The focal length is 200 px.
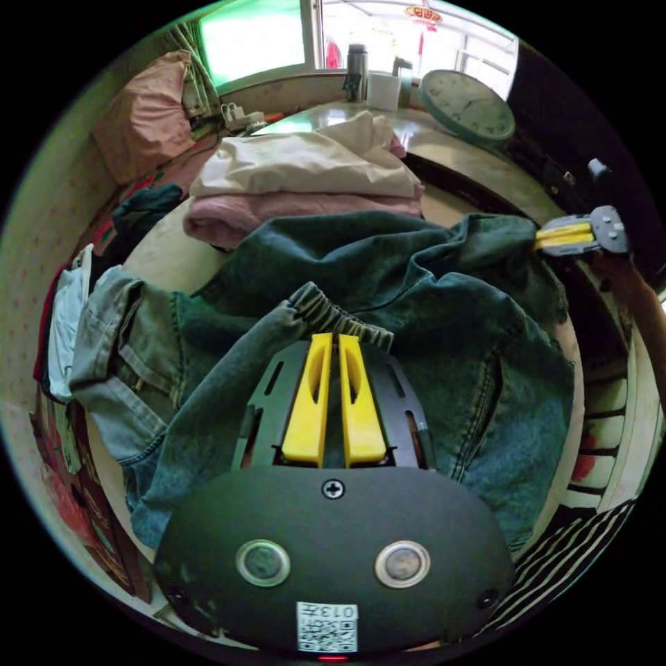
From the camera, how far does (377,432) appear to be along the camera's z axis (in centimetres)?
6.8

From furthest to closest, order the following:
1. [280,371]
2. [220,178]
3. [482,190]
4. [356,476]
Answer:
[482,190]
[220,178]
[280,371]
[356,476]

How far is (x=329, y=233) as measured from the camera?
0.166 metres

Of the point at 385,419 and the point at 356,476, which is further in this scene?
the point at 385,419

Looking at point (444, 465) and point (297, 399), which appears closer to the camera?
point (297, 399)

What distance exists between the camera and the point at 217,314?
171mm

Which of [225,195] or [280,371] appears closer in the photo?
[280,371]

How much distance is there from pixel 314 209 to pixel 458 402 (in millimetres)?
243

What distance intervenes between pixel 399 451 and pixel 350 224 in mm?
181

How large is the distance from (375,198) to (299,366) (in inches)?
8.37

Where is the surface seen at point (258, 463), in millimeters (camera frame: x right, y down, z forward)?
(-26, 43, 56)

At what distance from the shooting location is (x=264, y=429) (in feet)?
0.220

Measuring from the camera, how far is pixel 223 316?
0.558 feet

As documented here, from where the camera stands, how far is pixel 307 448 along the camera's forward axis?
0.204 ft

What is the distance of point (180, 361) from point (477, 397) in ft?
1.043

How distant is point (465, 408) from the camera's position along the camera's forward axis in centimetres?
16.1

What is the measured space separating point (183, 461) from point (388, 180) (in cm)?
38.5

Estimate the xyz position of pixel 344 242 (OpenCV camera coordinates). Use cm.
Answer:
(0.9, -9.0, 17.1)

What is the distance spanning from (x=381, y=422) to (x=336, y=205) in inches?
8.09

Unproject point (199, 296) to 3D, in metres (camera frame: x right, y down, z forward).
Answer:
(-0.148, -0.046, 0.180)

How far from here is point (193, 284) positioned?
0.742 ft

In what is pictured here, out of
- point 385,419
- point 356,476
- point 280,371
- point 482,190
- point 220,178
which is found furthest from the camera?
point 482,190

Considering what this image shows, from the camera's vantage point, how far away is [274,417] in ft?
0.236
